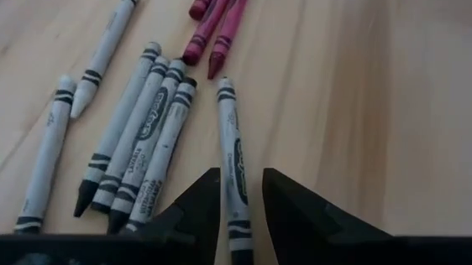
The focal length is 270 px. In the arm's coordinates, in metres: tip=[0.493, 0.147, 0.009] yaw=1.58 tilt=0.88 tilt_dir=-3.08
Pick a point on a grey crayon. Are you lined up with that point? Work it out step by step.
Grey crayon: at (38, 193)
Where the gripper would land, going straight down: (247, 182)
Error right in the image ~ -0.085 m
Error up in the image ~ -0.004 m
Image right, in the arm's axes = (cos(yaw), sin(yaw)) = (cos(1.58), sin(1.58)) = (-0.009, 1.000)
Image up, in the arm's axes = (-sin(yaw), cos(yaw)) = (-1.000, -0.009)
Move = error right * image right + error up * image up = -0.085 * (-0.009, 1.000) + (-0.004) * (-1.000, -0.009) = (0.005, -0.085) m
New position = tip + move = (0.493, 0.147) + (0.005, -0.085) = (0.498, 0.062) m
Length of the move = sqrt(0.005**2 + (-0.085)**2) = 0.085 m
Lined up (within 0.02 m)? 0.085 >= 0.02, so no
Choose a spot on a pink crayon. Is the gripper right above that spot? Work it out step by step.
Pink crayon: at (200, 5)
Where the gripper would land, going straight down: (247, 182)
Error right in the image ~ -0.022 m
Error up in the image ~ 0.101 m
Image right, in the arm's axes = (cos(yaw), sin(yaw)) = (cos(1.58), sin(1.58)) = (-0.009, 1.000)
Image up, in the arm's axes = (-sin(yaw), cos(yaw)) = (-1.000, -0.009)
Move = error right * image right + error up * image up = -0.022 * (-0.009, 1.000) + 0.101 * (-1.000, -0.009) = (-0.101, -0.023) m
New position = tip + move = (0.493, 0.147) + (-0.101, -0.023) = (0.392, 0.124) m
Length of the move = sqrt((-0.101)**2 + (-0.023)**2) = 0.104 m
Lined up (within 0.02 m)? 0.104 >= 0.02, so no
